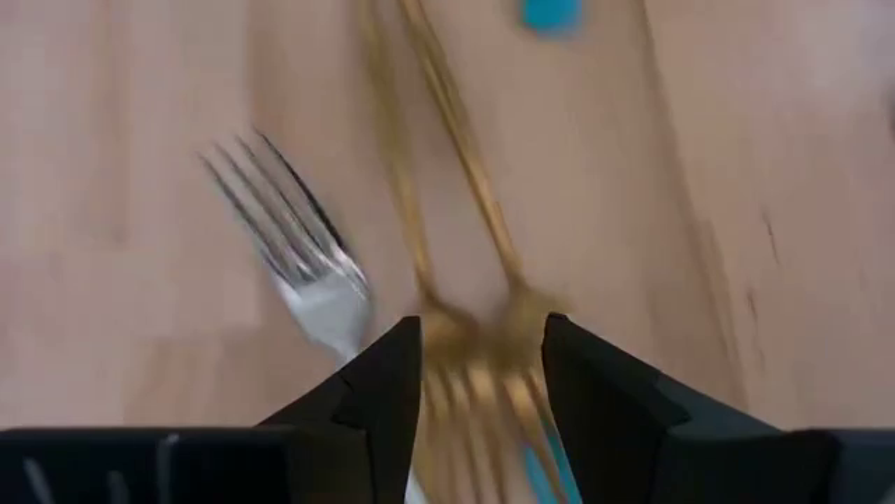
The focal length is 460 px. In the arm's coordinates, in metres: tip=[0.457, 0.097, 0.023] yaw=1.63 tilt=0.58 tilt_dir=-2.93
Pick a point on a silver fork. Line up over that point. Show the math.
Silver fork: pixel (302, 259)
Going straight down, the gripper lands at: (489, 336)
Error right in the picture: about -0.060 m
Error up in the picture: about 0.025 m
Picture right, in the arm's axes = (cos(yaw), sin(yaw)) = (cos(1.63), sin(1.63)) = (-0.059, 0.998)
Picture up, in the arm's axes = (-sin(yaw), cos(yaw)) = (-0.998, -0.059)
Move = error right * picture right + error up * picture up = -0.060 * (-0.059, 0.998) + 0.025 * (-0.998, -0.059) = (-0.021, -0.061) m
Goal = tip + move = (0.457, 0.097) + (-0.021, -0.061) = (0.436, 0.036) m
Distance to move = sqrt((-0.021)^2 + (-0.061)^2) = 0.065 m
Lined up before the move (within 0.02 m)? 0.065 >= 0.02, so no
